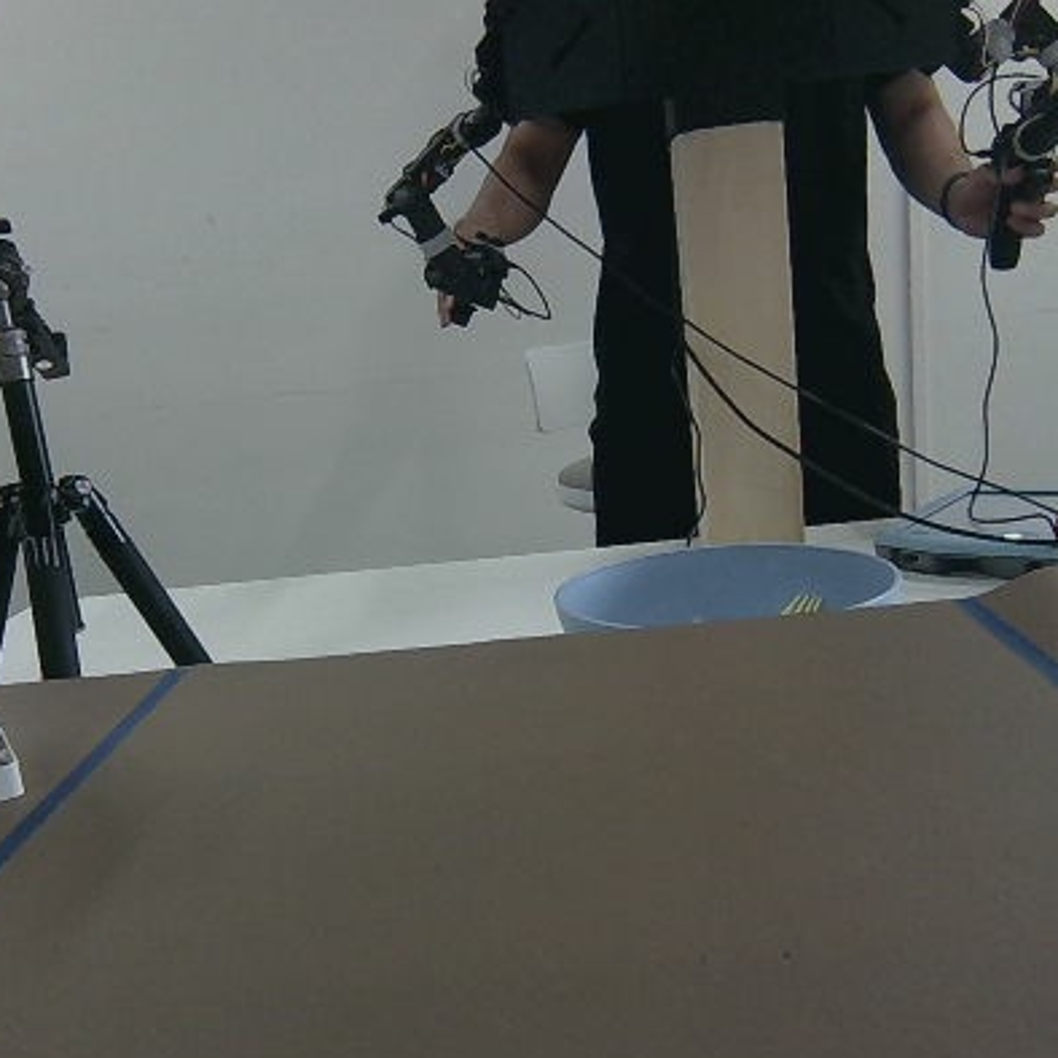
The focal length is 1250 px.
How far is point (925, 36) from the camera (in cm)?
109.5
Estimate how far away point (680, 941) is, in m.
0.34
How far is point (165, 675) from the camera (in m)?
0.64
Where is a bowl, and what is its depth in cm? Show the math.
Location: (707, 584)
Endpoints: (555, 598), (892, 565)
Size in the image = √((892 − 555)² + (598 − 565)²) = 339 px
Actual size ≈ 19.7 cm
Depth = focal length × actual size / size in the image = 1250 × 19.7 / 339 = 72.6 cm
